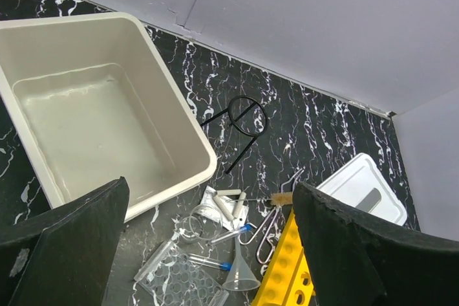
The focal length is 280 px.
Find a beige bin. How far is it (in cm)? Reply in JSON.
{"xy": [86, 125], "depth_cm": 48.3}
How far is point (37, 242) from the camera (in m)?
0.075
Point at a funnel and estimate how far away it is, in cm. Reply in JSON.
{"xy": [242, 272], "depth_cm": 49.2}
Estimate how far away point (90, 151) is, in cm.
46.9
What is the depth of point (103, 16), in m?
0.409
